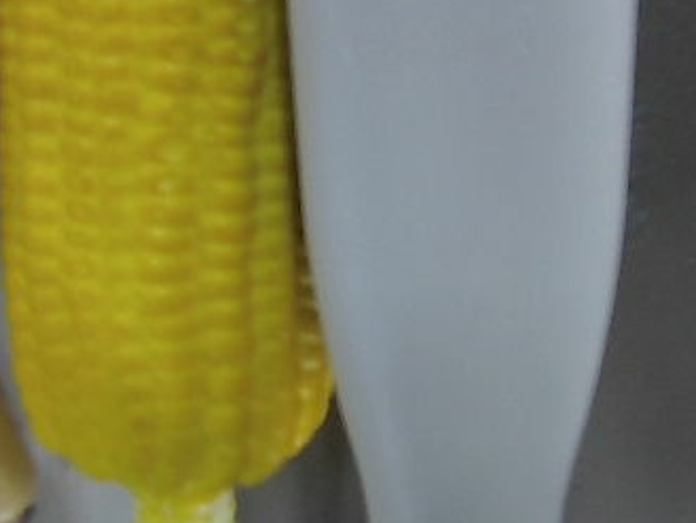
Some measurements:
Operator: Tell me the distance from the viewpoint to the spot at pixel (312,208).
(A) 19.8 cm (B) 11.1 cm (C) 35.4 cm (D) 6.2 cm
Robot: B
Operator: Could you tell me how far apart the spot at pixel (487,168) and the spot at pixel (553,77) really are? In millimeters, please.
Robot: 12 mm
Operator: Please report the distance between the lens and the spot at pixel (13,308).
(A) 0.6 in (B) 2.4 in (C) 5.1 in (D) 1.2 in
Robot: C
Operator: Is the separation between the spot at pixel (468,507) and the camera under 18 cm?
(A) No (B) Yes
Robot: B
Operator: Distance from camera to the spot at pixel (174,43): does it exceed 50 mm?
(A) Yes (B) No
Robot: A
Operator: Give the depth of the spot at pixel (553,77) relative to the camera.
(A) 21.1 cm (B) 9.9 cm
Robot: B
